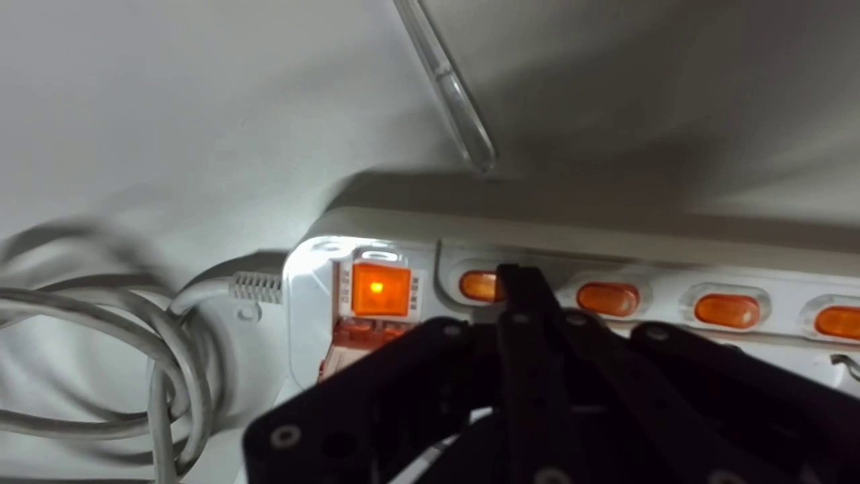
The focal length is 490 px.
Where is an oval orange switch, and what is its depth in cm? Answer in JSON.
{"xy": [607, 298], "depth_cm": 17.6}
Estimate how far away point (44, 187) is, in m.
0.210
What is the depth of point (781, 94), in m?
0.183
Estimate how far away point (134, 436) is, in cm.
24.9
